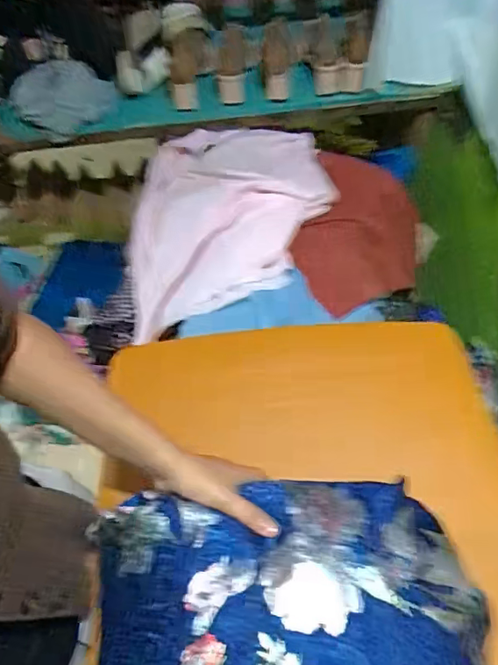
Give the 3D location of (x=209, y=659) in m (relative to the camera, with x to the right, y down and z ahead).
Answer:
(-0.030, 0.250, 0.387)

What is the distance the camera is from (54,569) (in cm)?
34.9

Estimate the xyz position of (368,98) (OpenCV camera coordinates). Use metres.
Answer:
(0.262, -0.511, 1.109)

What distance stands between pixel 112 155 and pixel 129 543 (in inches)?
50.65

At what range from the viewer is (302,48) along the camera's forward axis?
45.33 inches

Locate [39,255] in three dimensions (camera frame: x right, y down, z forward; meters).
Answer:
(-0.697, -0.255, 1.680)

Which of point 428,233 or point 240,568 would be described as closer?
point 240,568

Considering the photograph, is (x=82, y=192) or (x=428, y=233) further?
(x=82, y=192)

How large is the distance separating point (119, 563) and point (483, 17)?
4.022ft

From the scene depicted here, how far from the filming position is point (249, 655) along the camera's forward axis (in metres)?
0.386

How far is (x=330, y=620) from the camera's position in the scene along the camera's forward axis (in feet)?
1.302

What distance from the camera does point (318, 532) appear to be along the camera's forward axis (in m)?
0.446

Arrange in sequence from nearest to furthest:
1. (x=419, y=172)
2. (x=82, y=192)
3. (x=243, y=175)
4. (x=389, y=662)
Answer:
(x=389, y=662) → (x=243, y=175) → (x=419, y=172) → (x=82, y=192)

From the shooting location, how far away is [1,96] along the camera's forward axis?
1101mm

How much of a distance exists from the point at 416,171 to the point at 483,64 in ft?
0.846

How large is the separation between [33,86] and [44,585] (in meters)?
1.080

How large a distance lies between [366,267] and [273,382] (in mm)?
501

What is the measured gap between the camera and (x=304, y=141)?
45.64 inches

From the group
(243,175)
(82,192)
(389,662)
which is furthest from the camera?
(82,192)

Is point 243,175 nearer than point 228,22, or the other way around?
point 243,175

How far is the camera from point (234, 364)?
66.0 cm

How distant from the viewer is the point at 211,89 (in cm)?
108.4

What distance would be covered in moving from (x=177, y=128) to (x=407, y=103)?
1.689 feet
